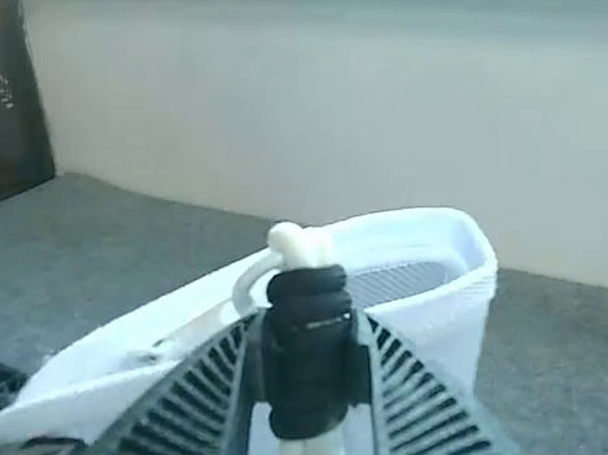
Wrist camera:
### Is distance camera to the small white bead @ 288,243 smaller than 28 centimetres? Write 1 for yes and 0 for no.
1

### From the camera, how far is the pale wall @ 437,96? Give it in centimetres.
49.5

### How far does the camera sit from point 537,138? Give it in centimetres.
46.9

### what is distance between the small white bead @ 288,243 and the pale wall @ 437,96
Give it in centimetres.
40.2

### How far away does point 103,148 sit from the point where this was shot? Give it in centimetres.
73.9

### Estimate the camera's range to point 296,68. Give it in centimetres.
55.0

